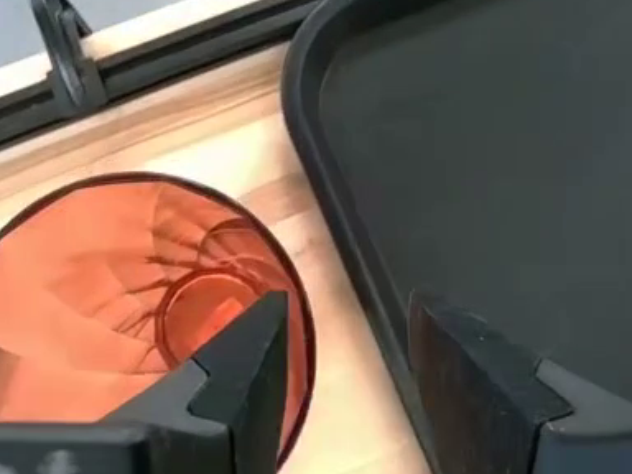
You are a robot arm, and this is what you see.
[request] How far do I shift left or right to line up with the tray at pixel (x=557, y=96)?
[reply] Roughly 13.4 centimeters to the right for the tray at pixel (x=557, y=96).
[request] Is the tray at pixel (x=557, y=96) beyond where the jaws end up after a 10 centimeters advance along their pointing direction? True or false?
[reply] true
